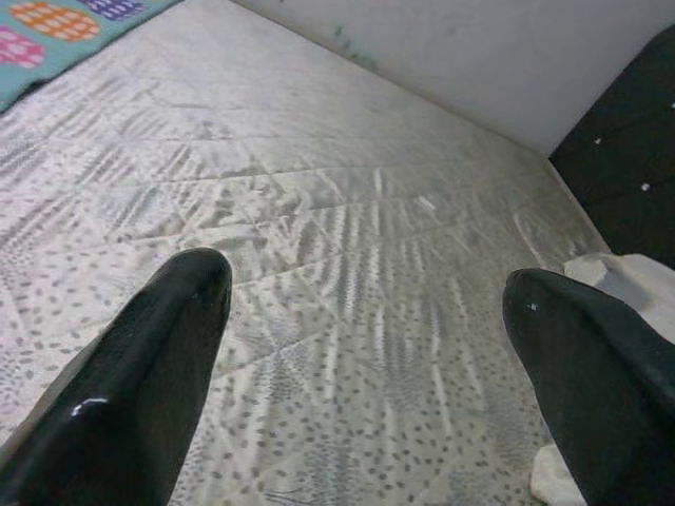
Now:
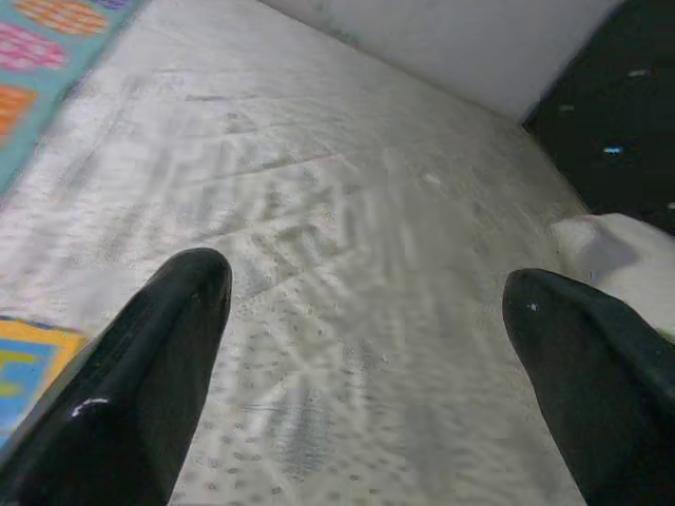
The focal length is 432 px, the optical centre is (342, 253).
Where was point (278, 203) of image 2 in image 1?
[229, 212]
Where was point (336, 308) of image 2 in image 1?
[262, 326]
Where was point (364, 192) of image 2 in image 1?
[336, 208]
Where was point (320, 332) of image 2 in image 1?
[232, 350]
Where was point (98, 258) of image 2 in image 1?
out of view
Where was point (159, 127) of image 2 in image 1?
[121, 127]
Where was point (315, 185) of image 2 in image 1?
[281, 196]
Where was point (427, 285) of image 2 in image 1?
[385, 312]
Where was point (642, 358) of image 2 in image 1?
on the gripper
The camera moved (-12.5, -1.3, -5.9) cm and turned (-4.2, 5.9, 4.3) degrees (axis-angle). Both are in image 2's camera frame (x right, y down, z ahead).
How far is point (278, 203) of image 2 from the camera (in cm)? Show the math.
Same point in image 1: (229, 212)
Lens distortion: small
With the camera's turn undone = (229, 212) rotated by (4.2, -5.9, -4.3) degrees = (175, 189)
Parallax in x = 175 − 278 = -103 px
Pixels from centre = 175 − 342 = -167 px
Depth = (focal length × move right − pixels from centre × move ahead) / parallax = (432 × (-12.5) − (-167) × (-5.9)) / (-103) = (-5400 − 985.3) / (-103) = -6385.3 / (-103) = 62.0 cm
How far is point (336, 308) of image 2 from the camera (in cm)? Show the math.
Same point in image 1: (262, 326)
Lens distortion: small
With the camera's turn undone = (262, 326) rotated by (4.2, -5.9, -4.3) degrees = (221, 303)
Parallax in x = 221 − 336 = -115 px
Pixels from centre = 221 − 342 = -121 px
Depth = (focal length × move right − pixels from centre × move ahead) / parallax = (432 × (-12.5) − (-121) × (-5.9)) / (-115) = (-5400 − 713.9) / (-115) = -6113.9 / (-115) = 53.2 cm
